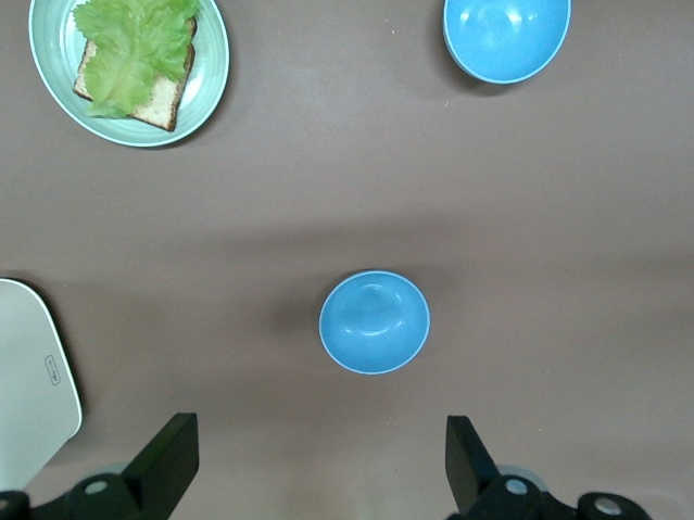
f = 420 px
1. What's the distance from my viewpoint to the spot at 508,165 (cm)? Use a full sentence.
The distance between the camera and the spot at 508,165 comes out to 52.2cm.
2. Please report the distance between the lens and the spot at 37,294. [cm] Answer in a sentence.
The camera sees the spot at 37,294 at a depth of 51.8cm.
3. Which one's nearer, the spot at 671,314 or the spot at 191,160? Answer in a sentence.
Between the spot at 671,314 and the spot at 191,160, the lens is nearest to the spot at 191,160.
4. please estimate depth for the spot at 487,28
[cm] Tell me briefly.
From the lens, the spot at 487,28 is about 47.4cm away.
